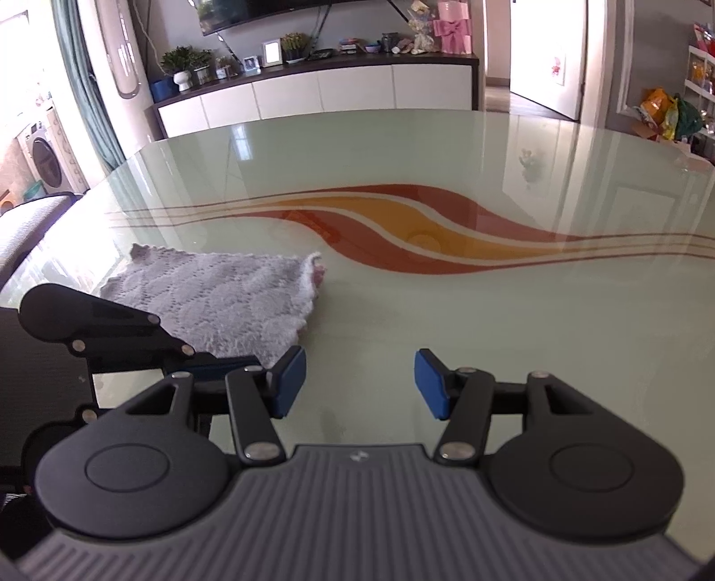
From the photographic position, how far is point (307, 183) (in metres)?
0.378

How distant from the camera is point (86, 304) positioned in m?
0.140

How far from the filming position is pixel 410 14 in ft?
4.492

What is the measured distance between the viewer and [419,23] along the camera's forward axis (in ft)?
4.375

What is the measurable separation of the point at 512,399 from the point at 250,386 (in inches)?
2.98

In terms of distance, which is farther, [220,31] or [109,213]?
[220,31]

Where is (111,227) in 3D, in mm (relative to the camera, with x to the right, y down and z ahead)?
(-376, -81, 394)

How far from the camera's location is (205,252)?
0.309 metres

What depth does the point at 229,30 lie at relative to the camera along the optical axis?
1581 mm

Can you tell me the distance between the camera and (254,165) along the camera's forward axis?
443mm

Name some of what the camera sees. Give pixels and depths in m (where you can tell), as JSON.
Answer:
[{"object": "chair", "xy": [27, 224]}, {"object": "black linkage", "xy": [102, 330], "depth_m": 0.137}, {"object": "white sideboard", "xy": [335, 90], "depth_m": 1.511}, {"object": "glass table", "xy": [492, 313]}]

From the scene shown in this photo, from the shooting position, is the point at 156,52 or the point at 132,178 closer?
the point at 132,178

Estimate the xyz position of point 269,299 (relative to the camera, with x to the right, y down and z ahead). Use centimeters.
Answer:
(-6.5, 1.3, 23.2)

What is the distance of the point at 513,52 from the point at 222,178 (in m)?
2.793

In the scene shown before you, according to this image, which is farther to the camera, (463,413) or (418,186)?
(418,186)

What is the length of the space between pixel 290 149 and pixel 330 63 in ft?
4.446

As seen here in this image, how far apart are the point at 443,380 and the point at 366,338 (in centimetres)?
12.1

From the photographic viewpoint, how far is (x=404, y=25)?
4.718 ft
